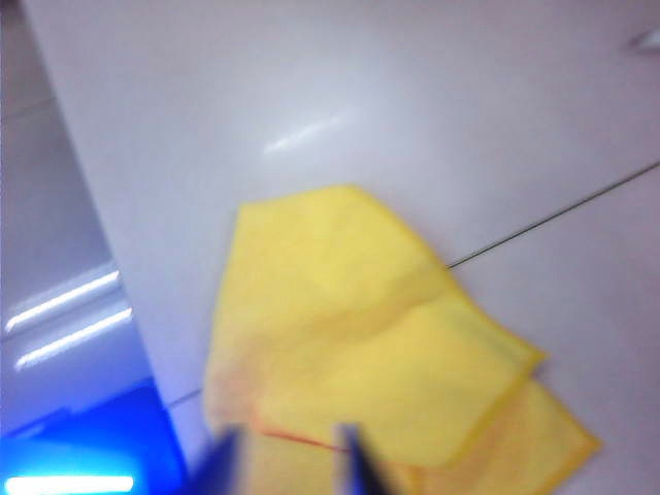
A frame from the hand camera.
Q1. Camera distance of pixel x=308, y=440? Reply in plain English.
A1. Pixel x=308, y=440 appears at a camera distance of 25.7 cm.

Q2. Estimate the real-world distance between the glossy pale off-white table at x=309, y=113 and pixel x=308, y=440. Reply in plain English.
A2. The distance separating the glossy pale off-white table at x=309, y=113 and pixel x=308, y=440 is roughly 23.0 cm.

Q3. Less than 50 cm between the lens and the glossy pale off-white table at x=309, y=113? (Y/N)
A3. Y

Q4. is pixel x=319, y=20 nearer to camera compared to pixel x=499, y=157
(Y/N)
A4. N

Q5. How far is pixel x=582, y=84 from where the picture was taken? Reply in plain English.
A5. The camera sees pixel x=582, y=84 at a depth of 36.5 cm.

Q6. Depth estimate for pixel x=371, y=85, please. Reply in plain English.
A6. Pixel x=371, y=85 sits 36.7 cm from the camera.

